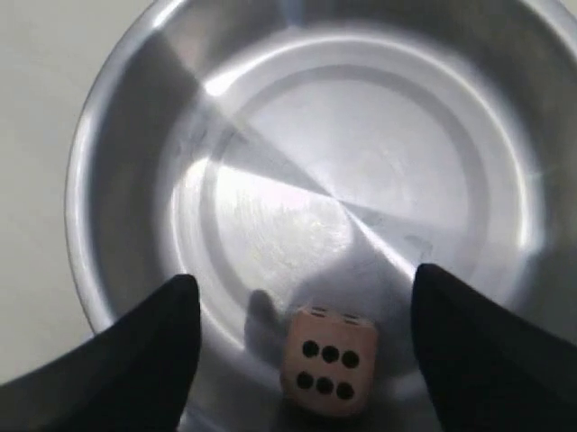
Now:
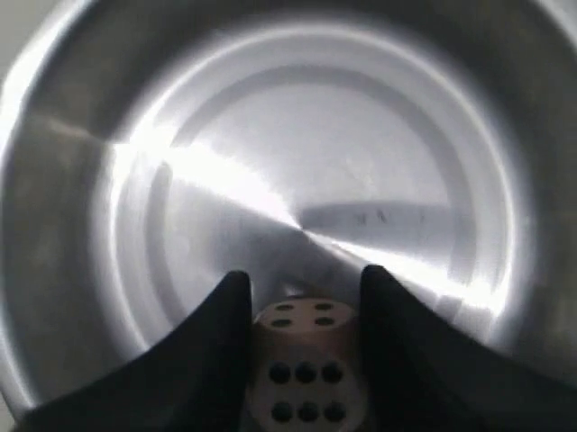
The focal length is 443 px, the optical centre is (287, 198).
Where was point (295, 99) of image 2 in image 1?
[344, 92]
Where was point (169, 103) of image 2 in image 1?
[239, 83]
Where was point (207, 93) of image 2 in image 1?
[271, 79]
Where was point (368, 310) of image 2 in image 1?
on the gripper
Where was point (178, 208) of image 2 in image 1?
[233, 171]
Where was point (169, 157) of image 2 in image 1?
[232, 128]
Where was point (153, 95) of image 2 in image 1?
[227, 75]
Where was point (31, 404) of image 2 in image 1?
[98, 295]
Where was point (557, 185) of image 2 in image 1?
[562, 184]
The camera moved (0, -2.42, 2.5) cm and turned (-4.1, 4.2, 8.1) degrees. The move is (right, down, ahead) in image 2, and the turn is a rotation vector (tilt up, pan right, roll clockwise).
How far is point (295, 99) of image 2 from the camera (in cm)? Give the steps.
In image 1: (344, 92)
Lens distortion: small
With the camera's turn undone = (344, 92) rotated by (4.1, -4.2, -8.1) degrees = (294, 54)
Disparity in y = 54 - 99 = -45 px
Pixels from centre = 54 - 198 = -144 px
Depth = (focal length * move down - pixels from centre * move ahead) / disparity = (443 * (-2.42) - (-144) * 2.5) / (-45) = (-1072.06 - (-360)) / (-45) = -712.06 / (-45) = 15.8 cm
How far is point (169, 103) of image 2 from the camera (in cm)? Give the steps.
In image 1: (239, 83)
Lens distortion: small
With the camera's turn undone = (239, 83) rotated by (4.1, -4.2, -8.1) degrees = (186, 58)
Disparity in y = 58 - 103 = -45 px
Pixels from centre = 58 - 198 = -140 px
Depth = (focal length * move down - pixels from centre * move ahead) / disparity = (443 * (-2.42) - (-140) * 2.5) / (-45) = (-1072.06 - (-350)) / (-45) = -722.06 / (-45) = 16.0 cm
